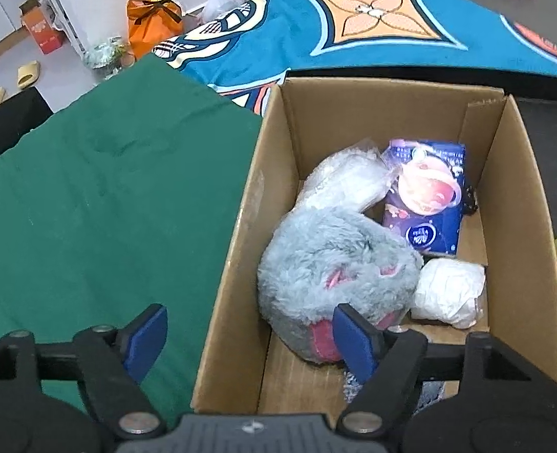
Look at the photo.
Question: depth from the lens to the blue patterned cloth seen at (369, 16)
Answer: 0.417 m

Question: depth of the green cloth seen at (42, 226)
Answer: 0.322 m

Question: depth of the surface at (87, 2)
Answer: 1.030 m

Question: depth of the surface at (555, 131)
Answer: 0.278 m

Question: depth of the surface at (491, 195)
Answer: 0.223 m

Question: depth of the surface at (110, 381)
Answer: 0.069 m

